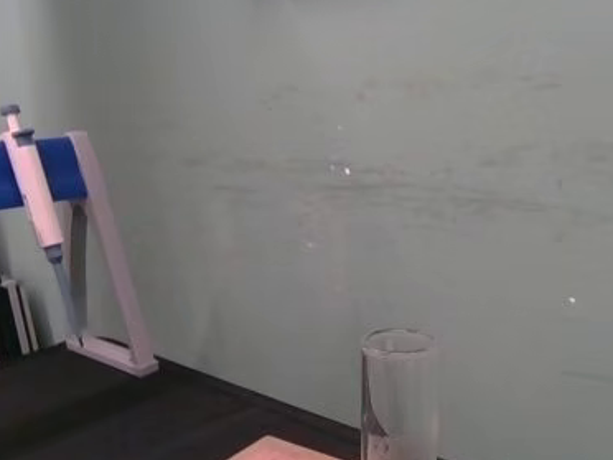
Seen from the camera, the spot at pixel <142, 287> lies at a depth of 134.8 cm.
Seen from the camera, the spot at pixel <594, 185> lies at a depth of 66.4 cm.
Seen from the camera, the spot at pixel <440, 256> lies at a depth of 81.8 cm.
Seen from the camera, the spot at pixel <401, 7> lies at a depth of 79.3 cm.
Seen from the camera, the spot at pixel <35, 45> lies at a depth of 144.5 cm.
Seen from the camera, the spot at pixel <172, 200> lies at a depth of 121.0 cm.
